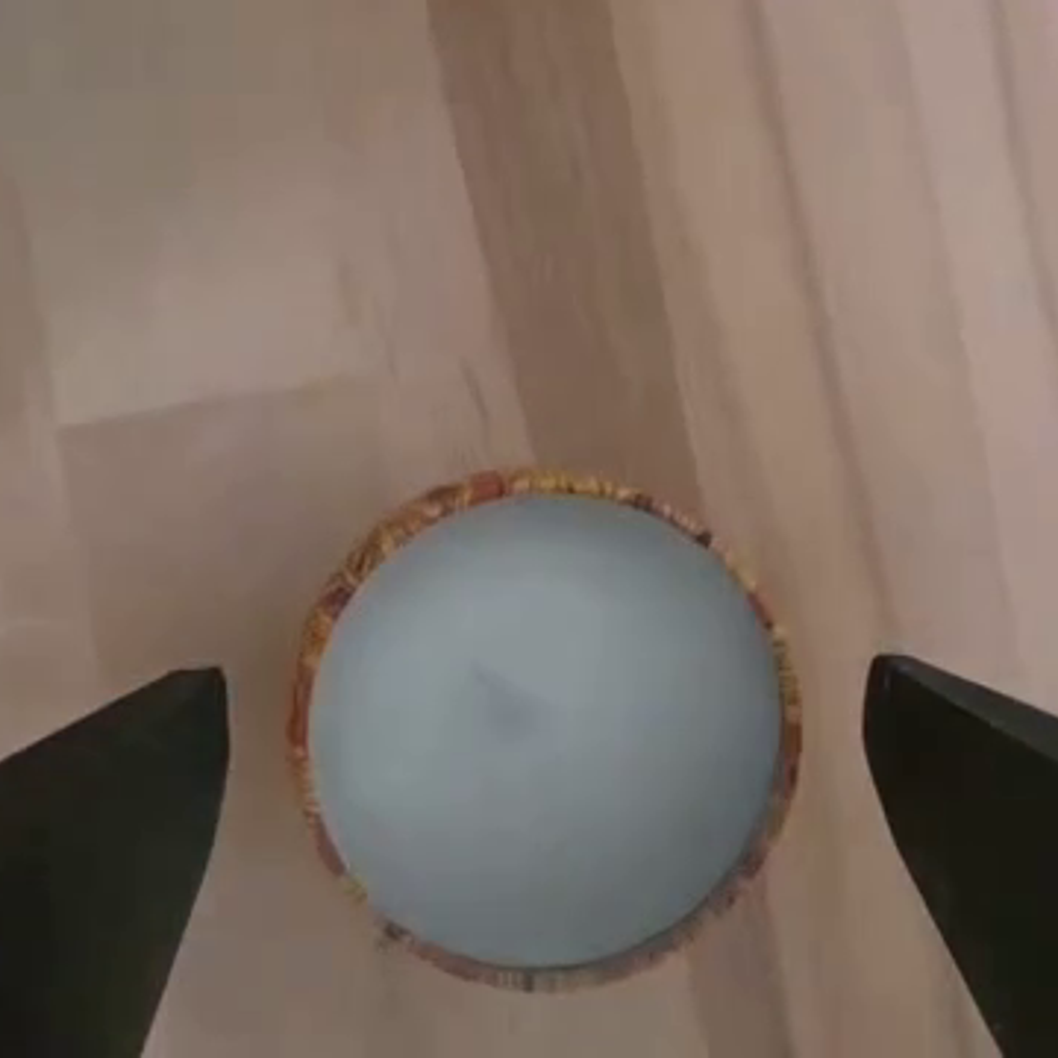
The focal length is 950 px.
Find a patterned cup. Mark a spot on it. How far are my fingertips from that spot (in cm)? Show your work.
Where the fingertips would meet: at (557, 699), depth ≈ 10.9 cm
Patterned cup: at (539, 730), depth ≈ 11.3 cm
Ahead = object depth - fingertip depth = 11.3 - 10.9 = 0.4 cm
Right of the fingertips ≈ -0.2 cm
Down from the fingertips ≈ 0.4 cm
Distance = √(ahead² + right² + down²) = √(0.4² + (-0.2)² + 0.4²) = 0.6 cm
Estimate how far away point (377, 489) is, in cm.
14.3
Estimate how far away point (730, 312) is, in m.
0.146
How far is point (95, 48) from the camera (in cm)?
14.2
